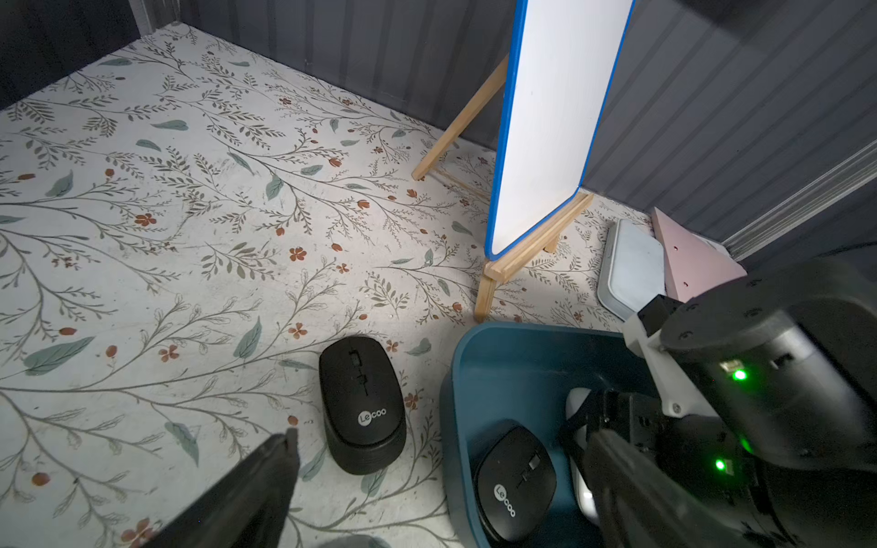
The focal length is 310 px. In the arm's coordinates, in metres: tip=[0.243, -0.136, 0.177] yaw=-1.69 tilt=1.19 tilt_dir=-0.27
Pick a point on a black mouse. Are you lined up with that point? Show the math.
Black mouse: pixel (515, 484)
Going straight down, the gripper lands at: (355, 502)
Error right in the image ≈ 0.110 m
Error up in the image ≈ 0.009 m
Image right, in the arm's axes = (cos(yaw), sin(yaw)) = (cos(-1.69), sin(-1.69)) = (-0.119, -0.993)
Image up, in the arm's axes = (-sin(yaw), cos(yaw)) = (0.993, -0.119)
Move = error right × image right + error up × image up = 0.110 × (-0.119, -0.993) + 0.009 × (0.993, -0.119) = (-0.004, -0.110) m
Target = tip + move = (0.243, -0.136) + (-0.004, -0.110) = (0.239, -0.246) m
Distance to move = √((-0.004)² + (-0.110)²) = 0.110 m
Lined up (within 0.02 m)? 0.110 ≥ 0.02, so no
